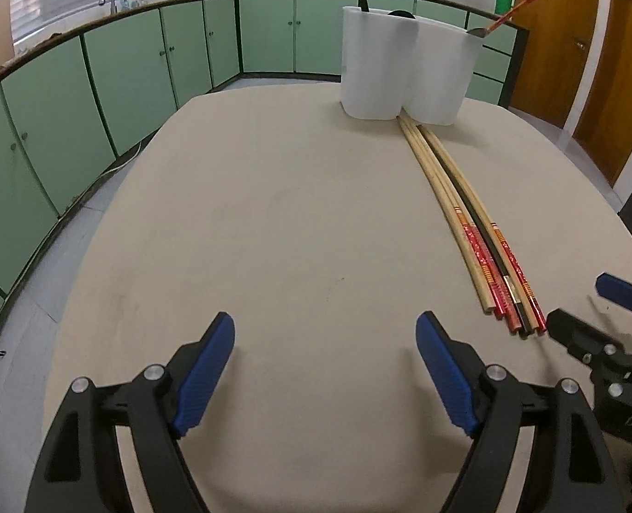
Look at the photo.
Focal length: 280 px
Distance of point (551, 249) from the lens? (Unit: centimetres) Roughly 17 cm
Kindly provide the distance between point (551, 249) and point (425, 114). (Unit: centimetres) Roughly 20 cm
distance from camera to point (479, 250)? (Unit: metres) Roughly 0.17 m
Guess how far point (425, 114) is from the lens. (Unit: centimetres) Roughly 28 cm
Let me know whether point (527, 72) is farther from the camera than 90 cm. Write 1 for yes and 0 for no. 1
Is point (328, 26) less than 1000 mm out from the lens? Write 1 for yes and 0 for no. 0
